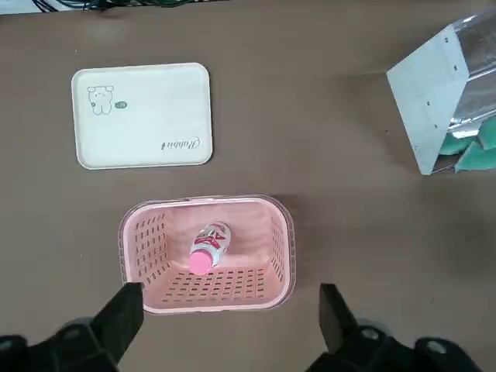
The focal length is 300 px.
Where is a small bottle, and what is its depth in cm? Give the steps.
Pixel: (212, 240)
Endpoints: (194, 241), (222, 254)
Size in pixels = √((222 - 194)² + (254 - 241)²) = 31 px
Real size ≈ 5.2 cm
Depth = focal length × real size / size in pixels = 300 × 5.2 / 31 = 50.3 cm
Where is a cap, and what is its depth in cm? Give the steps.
Pixel: (200, 259)
Endpoints: (201, 249), (201, 274)
Size in pixels = 274 - 249 = 25 px
Real size ≈ 3.9 cm
Depth = focal length × real size / size in pixels = 300 × 3.9 / 25 = 46.8 cm
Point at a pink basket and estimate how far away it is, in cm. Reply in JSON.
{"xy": [253, 277], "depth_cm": 62.8}
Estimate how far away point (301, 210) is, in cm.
67.2
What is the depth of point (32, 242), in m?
0.694
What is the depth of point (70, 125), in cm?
67.6
